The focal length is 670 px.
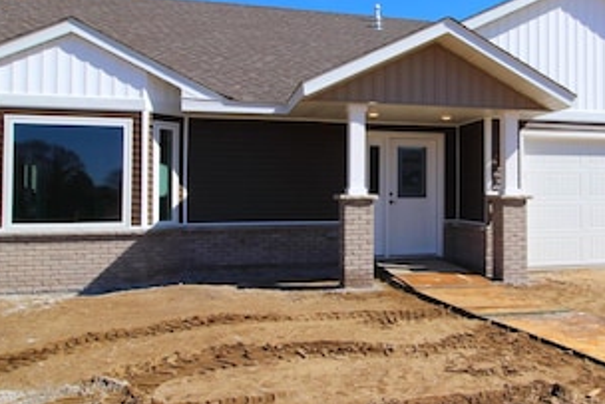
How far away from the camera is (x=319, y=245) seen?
1241 centimetres

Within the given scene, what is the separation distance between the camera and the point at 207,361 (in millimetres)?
6653

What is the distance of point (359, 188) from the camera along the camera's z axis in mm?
10007

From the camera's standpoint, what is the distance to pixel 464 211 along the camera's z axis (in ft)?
39.4

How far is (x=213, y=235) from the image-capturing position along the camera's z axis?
39.7 ft

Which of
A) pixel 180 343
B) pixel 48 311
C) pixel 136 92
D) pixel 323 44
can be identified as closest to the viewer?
pixel 180 343

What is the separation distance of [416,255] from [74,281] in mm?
6002

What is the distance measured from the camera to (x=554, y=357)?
20.3ft

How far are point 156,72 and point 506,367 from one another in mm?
7565

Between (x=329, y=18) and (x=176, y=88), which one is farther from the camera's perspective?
(x=329, y=18)

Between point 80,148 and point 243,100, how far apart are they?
2613mm

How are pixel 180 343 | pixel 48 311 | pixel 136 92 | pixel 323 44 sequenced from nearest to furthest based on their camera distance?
pixel 180 343, pixel 48 311, pixel 136 92, pixel 323 44

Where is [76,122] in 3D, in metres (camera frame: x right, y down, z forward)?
(-3.43, -1.25, 11.08)

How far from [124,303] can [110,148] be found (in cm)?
278

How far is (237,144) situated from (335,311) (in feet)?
15.0

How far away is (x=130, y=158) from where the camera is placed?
11286 millimetres

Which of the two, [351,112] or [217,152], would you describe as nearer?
[351,112]

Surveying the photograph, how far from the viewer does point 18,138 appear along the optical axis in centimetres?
1094

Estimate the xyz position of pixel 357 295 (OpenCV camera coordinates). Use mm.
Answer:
(819, 1364, 9767)

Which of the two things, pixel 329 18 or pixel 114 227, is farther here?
pixel 329 18

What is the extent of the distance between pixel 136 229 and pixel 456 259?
5.63 meters

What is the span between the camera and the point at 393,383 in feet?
18.8

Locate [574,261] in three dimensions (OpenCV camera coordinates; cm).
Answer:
(512, 114, 1198)
